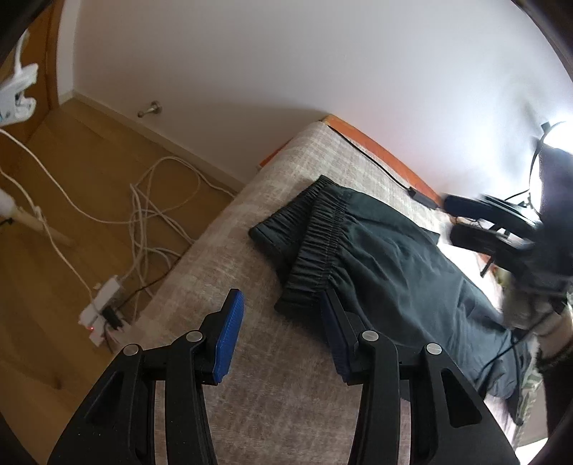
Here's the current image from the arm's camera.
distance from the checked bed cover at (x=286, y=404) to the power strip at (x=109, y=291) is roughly 377 mm
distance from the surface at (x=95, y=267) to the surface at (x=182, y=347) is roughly 490 mm
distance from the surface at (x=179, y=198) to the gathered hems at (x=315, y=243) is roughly 519 mm
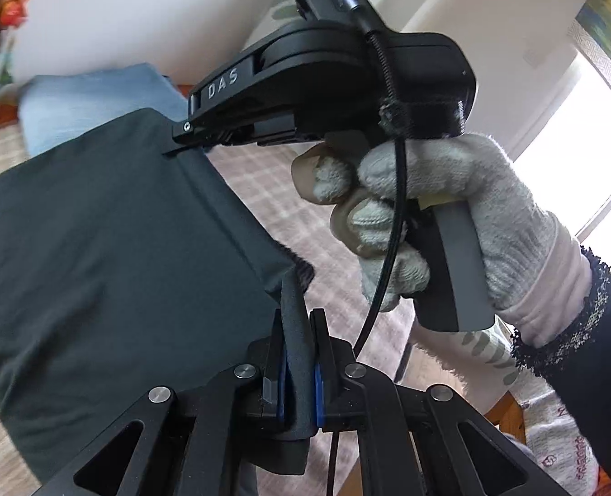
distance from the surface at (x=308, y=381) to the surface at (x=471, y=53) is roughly 1281 mm
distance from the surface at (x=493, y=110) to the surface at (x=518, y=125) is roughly 140 mm
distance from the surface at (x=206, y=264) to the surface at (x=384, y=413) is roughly 126 mm
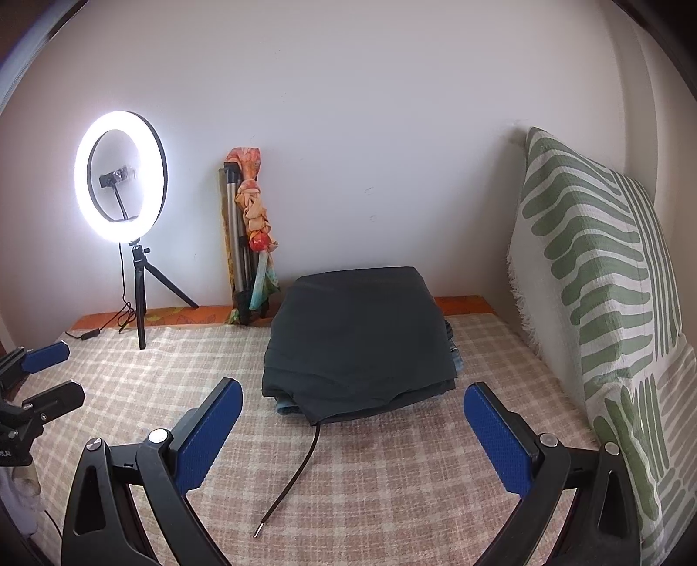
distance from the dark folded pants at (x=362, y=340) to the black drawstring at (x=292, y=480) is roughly 200 mm
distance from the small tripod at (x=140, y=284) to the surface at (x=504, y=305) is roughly 847 mm
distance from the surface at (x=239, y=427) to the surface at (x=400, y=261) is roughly 422 mm
